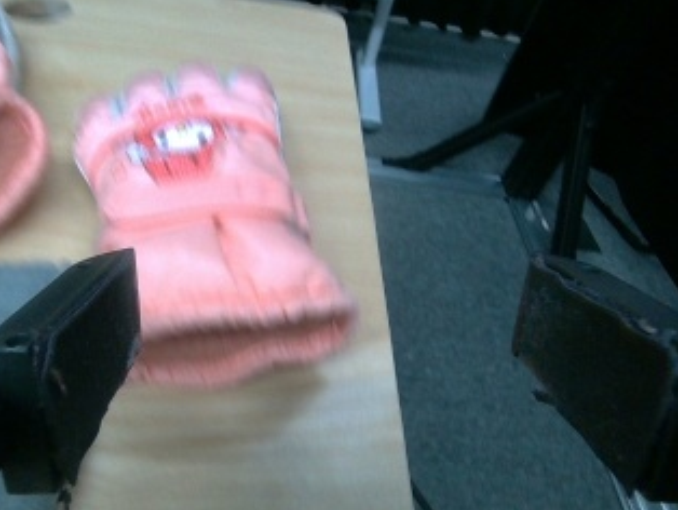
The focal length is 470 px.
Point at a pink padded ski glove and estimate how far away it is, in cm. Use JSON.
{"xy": [247, 305], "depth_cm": 13.9}
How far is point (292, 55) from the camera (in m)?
0.37
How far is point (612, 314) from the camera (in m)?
0.07
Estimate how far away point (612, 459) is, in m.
0.07
